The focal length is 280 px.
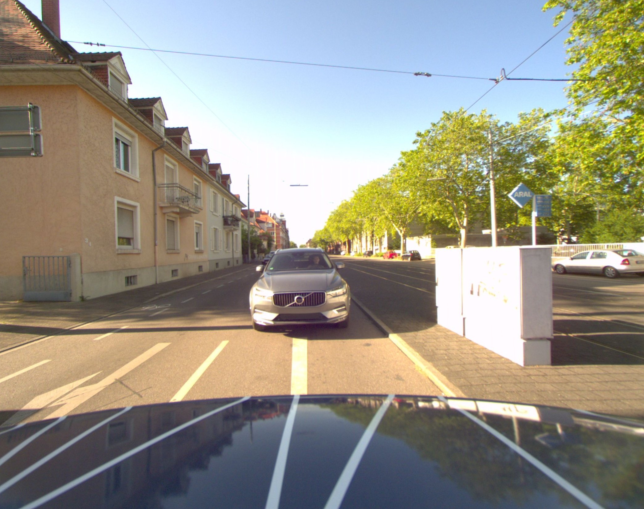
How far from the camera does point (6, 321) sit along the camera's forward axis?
6.39 meters

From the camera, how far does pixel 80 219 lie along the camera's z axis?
8632 millimetres

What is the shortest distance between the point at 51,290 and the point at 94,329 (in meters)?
4.08

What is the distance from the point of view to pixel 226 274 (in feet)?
67.0

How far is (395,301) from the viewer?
8534mm

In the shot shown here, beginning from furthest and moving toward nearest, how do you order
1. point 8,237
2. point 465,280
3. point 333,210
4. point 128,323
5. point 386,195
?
1. point 333,210
2. point 386,195
3. point 8,237
4. point 128,323
5. point 465,280

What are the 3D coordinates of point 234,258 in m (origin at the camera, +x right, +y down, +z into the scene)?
(-9.66, 0.37, 29.63)

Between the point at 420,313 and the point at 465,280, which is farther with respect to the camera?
the point at 420,313

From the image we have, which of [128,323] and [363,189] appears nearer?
[128,323]

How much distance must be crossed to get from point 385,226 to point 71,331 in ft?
162

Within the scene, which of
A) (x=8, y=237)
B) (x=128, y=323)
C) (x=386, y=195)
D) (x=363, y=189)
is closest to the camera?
(x=128, y=323)

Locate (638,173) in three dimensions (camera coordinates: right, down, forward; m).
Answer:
(17.33, -4.44, 17.11)

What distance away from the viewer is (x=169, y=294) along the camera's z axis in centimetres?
1094

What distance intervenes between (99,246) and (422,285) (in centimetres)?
1264

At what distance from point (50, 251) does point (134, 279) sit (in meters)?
3.44

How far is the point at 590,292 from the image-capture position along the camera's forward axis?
9.76 m

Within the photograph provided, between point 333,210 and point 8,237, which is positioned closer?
point 8,237

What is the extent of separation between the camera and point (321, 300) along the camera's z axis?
15.9 ft

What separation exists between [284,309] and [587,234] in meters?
32.7

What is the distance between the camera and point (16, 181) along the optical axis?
829 cm

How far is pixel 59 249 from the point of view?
333 inches

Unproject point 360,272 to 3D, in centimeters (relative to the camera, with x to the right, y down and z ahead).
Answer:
(254, 123, 1944)

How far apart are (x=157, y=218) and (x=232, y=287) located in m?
5.23
